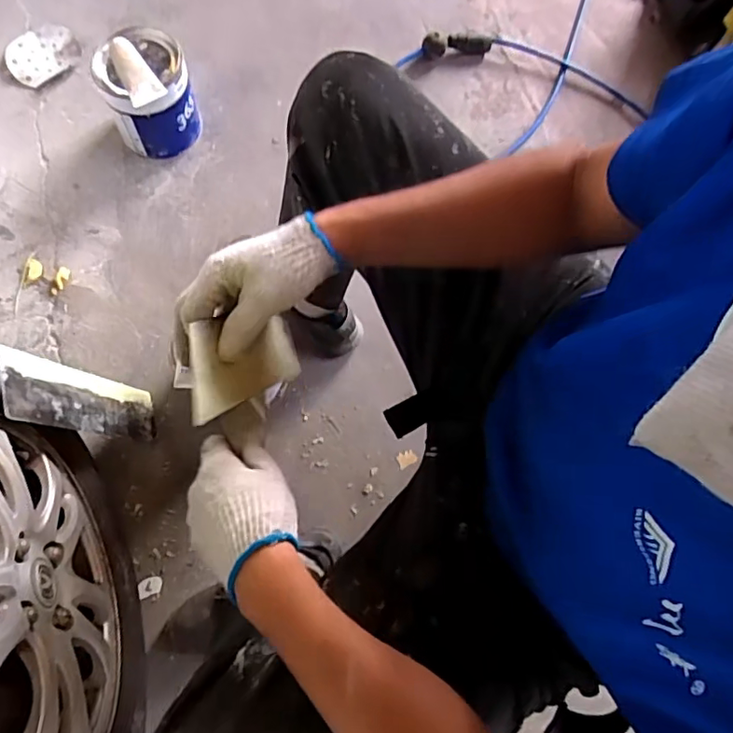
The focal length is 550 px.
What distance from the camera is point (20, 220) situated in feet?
3.126

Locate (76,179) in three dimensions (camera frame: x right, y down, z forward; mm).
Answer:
(-518, -334, 969)

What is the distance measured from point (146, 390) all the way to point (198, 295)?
0.527m

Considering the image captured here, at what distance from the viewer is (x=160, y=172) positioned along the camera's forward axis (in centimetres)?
100.1

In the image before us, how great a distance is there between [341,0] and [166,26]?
36.3cm

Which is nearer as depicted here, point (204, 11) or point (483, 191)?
point (483, 191)

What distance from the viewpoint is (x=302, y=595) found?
36.9cm

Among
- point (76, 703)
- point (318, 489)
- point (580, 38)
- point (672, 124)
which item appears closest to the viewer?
point (672, 124)

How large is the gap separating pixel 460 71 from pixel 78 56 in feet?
2.457

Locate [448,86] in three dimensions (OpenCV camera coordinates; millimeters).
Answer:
(158, -553, 1126)

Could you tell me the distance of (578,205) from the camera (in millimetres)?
445

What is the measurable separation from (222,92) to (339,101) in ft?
2.177

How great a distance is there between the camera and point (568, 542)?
14.02 inches

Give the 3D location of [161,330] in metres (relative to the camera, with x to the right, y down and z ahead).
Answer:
(-0.347, -0.060, 0.919)

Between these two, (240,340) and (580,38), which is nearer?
(240,340)

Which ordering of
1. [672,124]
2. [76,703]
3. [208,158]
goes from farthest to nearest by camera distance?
1. [208,158]
2. [76,703]
3. [672,124]

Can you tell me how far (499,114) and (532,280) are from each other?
2.464ft

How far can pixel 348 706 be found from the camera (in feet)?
1.112

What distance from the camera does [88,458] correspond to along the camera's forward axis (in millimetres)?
762

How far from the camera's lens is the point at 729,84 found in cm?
30.0

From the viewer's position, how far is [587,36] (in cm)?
120.2

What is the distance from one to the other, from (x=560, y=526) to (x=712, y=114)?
25.1 centimetres

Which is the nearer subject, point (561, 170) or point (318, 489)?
point (561, 170)
